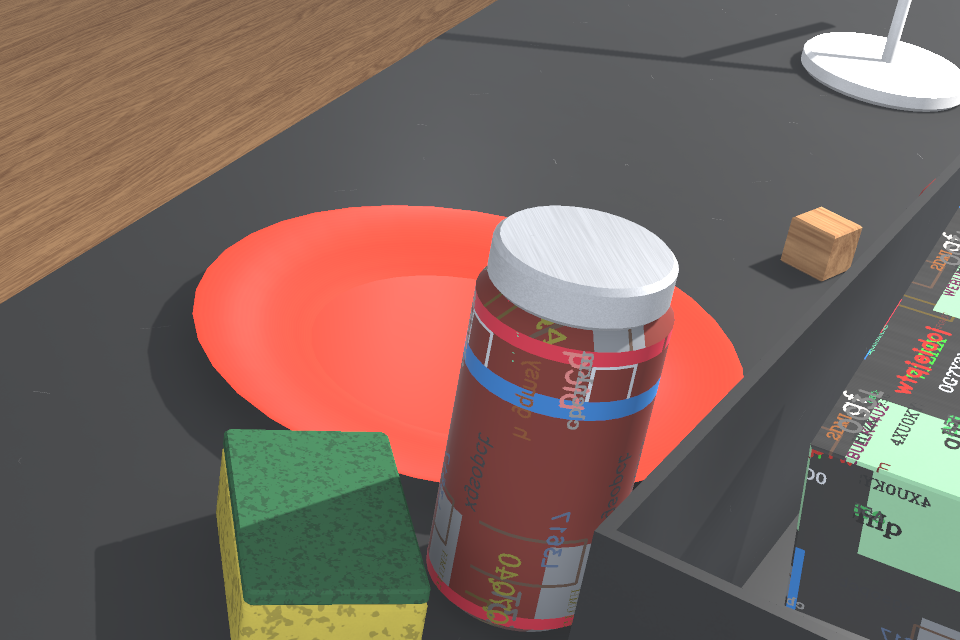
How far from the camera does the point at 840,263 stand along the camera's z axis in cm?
85.8

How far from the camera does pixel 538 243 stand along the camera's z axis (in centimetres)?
52.5

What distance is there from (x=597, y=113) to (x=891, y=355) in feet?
1.770

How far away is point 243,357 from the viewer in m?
0.673

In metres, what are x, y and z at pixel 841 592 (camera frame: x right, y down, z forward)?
(0.104, 0.079, 0.481)

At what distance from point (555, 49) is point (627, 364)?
2.000ft

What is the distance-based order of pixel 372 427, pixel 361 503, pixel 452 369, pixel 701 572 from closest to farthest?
1. pixel 701 572
2. pixel 361 503
3. pixel 372 427
4. pixel 452 369

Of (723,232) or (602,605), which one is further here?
(723,232)

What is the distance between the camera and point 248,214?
0.815 meters

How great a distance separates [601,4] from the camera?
1197 millimetres

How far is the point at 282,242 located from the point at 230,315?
74mm

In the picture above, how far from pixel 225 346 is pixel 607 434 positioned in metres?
0.207

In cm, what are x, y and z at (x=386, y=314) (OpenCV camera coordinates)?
(-4.2, -0.2, 74.2)

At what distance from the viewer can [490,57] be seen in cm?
106.4

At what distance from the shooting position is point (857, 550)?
469 mm

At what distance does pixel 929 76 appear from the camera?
112.9 centimetres

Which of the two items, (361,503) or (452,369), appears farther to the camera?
(452,369)
